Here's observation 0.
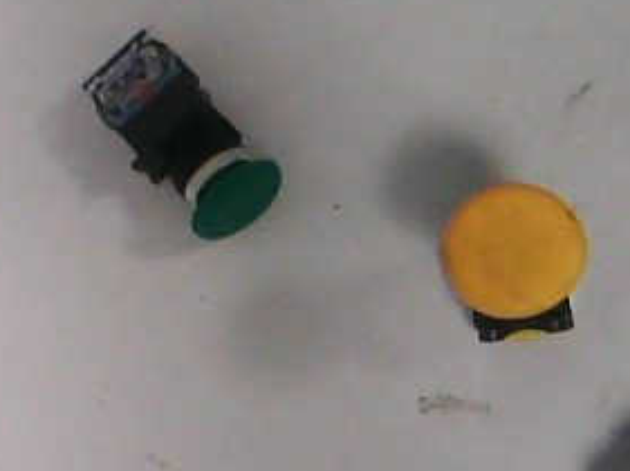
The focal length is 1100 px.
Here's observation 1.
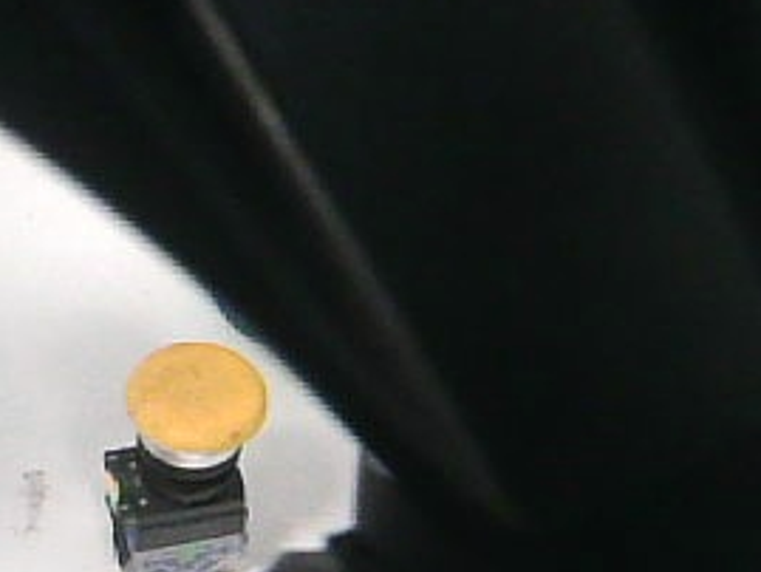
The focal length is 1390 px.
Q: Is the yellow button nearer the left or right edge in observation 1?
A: Left
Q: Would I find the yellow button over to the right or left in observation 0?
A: Right
